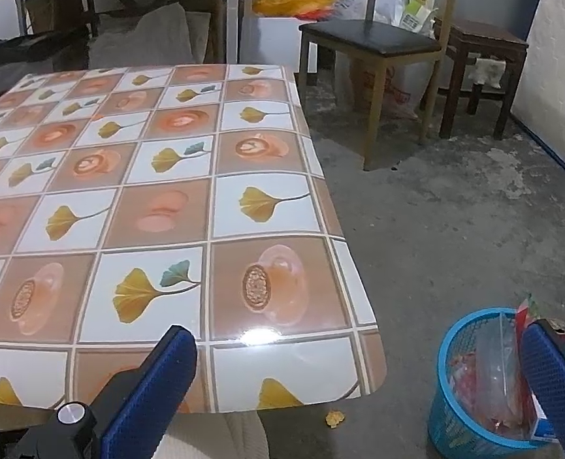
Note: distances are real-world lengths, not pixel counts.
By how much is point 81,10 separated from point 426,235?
2.12 m

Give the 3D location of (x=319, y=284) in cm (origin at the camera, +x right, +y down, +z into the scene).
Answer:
(2.7, 4.1, 29.4)

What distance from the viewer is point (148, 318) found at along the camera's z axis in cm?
27.2

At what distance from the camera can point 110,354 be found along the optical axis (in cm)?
24.9

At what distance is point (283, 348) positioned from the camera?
0.843 feet

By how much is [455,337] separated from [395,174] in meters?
0.81

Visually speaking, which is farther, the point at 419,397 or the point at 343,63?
the point at 343,63

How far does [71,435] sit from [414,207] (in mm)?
1165

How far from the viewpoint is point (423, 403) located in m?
0.68

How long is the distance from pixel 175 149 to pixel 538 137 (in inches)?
64.68

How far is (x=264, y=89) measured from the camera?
586 mm

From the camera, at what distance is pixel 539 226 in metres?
1.07

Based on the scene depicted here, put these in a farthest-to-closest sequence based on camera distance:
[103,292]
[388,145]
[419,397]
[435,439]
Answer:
[388,145] > [419,397] > [435,439] > [103,292]

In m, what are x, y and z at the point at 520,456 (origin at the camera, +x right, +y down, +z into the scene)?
(0.418, 0.433, 0.564)

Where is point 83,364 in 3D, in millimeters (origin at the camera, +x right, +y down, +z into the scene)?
(-140, 91, 243)

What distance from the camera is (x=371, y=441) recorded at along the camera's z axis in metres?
0.63

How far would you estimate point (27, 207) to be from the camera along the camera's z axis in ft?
1.23

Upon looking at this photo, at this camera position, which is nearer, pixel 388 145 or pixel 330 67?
pixel 388 145

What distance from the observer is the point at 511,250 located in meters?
1.00

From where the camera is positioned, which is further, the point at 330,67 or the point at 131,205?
the point at 330,67

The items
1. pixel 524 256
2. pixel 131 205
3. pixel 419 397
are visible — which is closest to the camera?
pixel 131 205

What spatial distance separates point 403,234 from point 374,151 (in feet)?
1.46

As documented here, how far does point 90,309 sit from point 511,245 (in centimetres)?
107.4
